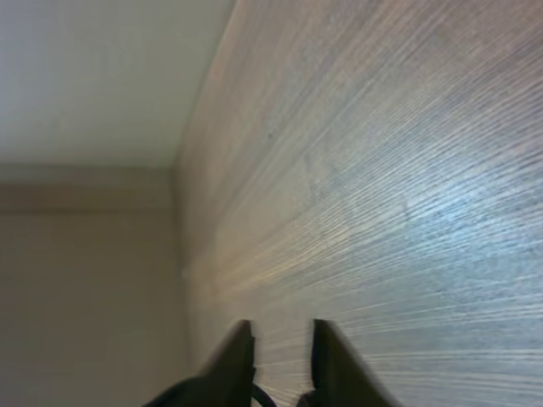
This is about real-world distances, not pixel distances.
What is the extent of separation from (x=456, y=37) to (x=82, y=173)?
857 mm

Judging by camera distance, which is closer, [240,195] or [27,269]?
[240,195]

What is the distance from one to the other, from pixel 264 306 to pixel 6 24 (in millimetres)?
502

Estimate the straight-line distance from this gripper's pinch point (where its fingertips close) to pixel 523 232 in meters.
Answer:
0.14

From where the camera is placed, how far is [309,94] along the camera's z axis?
1.120ft

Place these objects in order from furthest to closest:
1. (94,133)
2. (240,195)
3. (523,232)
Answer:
(94,133) → (240,195) → (523,232)

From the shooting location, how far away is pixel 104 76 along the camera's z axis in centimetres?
61.5

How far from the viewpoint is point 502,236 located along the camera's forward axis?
181 millimetres

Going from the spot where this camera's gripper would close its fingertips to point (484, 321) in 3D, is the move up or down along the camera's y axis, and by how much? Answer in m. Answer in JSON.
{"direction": "down", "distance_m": 0.029}

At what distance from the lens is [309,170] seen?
1.132 ft

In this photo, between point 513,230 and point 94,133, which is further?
point 94,133

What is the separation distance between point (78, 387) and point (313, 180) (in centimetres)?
70.4

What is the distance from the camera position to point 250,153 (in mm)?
472

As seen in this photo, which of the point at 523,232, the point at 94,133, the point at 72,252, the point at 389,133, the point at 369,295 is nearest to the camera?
the point at 523,232

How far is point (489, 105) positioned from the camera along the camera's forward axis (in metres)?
0.18

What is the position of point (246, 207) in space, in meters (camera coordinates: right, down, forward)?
(-0.033, 0.005, 0.493)

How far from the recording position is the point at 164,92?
67.7cm

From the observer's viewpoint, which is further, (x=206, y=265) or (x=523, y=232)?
(x=206, y=265)

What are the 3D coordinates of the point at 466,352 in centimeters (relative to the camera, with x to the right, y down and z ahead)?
(11.0, 8.4, 20.1)

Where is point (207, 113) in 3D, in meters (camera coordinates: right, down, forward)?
(-0.110, -0.156, 0.640)

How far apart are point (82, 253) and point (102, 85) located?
1.259 ft

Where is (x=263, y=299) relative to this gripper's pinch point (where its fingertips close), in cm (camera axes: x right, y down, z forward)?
(-1.4, 8.3, 35.7)

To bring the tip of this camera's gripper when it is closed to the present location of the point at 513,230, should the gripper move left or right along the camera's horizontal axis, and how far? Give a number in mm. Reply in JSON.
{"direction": "right", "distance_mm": 116}

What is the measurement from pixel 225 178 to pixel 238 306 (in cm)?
19.2

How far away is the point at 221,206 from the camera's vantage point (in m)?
0.59

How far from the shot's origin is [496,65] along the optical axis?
18.1 cm

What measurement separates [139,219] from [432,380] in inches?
30.63
